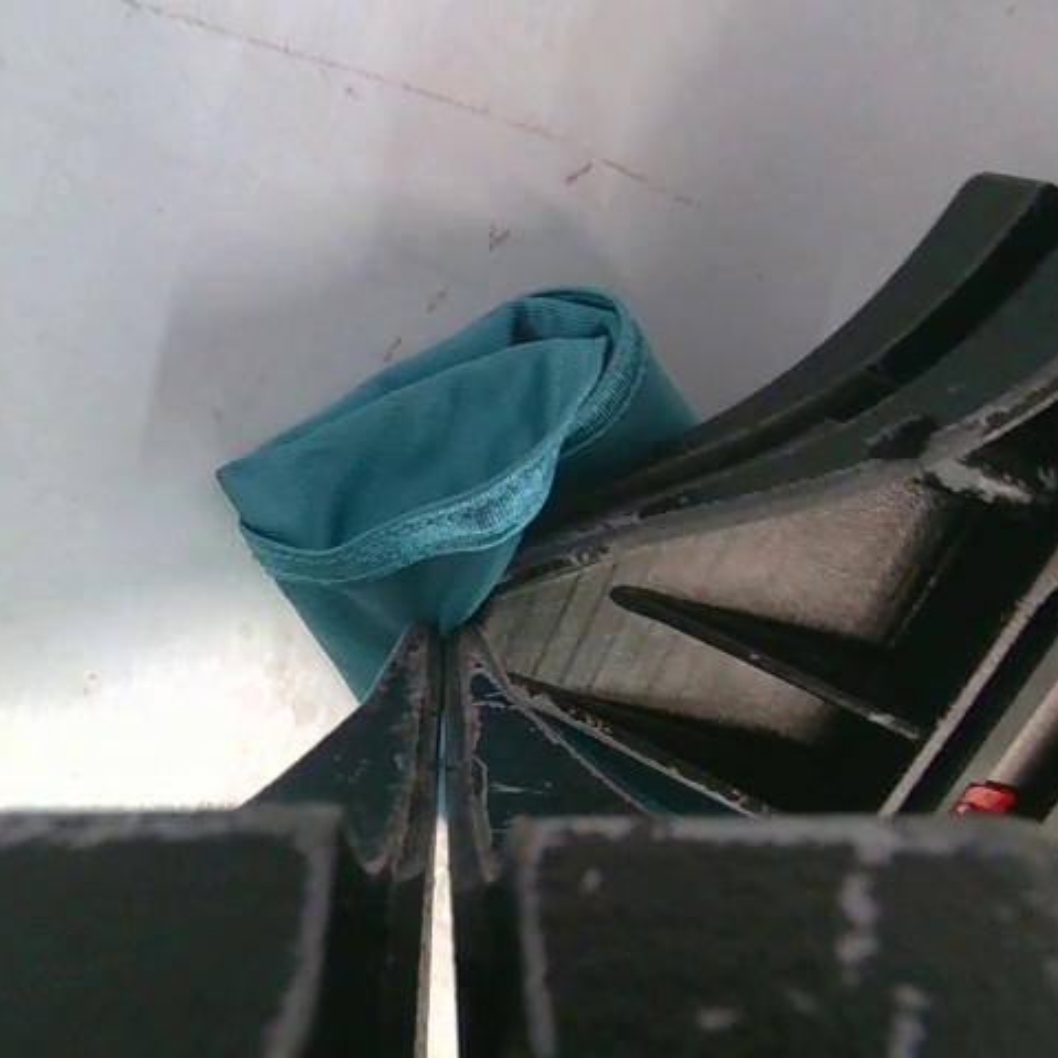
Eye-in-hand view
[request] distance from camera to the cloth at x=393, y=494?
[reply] Its depth is about 14.0 centimetres.
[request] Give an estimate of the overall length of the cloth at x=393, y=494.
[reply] close to 6.8 centimetres
